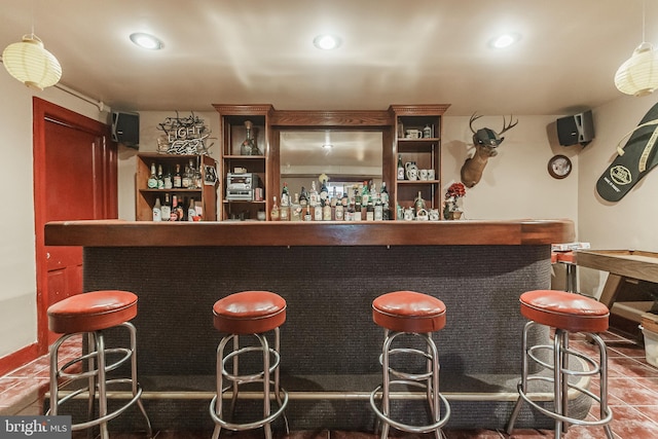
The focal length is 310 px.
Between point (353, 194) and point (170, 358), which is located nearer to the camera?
point (170, 358)

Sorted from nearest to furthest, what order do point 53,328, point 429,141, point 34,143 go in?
1. point 53,328
2. point 34,143
3. point 429,141

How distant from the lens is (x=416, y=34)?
215 centimetres

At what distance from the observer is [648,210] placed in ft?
10.0

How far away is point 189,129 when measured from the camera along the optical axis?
3658 millimetres

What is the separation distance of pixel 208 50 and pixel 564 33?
2574 mm

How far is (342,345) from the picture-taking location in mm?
1817

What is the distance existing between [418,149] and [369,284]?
8.55ft

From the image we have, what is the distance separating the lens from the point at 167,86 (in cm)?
305

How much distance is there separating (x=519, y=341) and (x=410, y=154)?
2.65 metres

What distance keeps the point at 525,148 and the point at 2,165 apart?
17.7 ft

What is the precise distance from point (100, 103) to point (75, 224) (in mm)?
2578

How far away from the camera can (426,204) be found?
12.7ft

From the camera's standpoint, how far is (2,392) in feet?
6.82

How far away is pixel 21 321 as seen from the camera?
2.57 m

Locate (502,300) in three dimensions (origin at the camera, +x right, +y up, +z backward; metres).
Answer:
(1.01, -0.47, -1.80)

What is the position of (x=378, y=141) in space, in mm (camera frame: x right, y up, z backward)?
(636, 996, -3932)

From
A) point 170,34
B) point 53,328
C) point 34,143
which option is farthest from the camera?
point 34,143

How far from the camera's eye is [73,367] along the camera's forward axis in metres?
2.17

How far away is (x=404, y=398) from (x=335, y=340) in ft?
1.53

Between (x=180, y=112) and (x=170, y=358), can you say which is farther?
(x=180, y=112)

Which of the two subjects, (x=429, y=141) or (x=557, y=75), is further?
(x=429, y=141)

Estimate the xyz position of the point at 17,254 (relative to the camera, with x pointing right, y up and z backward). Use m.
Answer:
(-2.58, -0.29, -2.56)
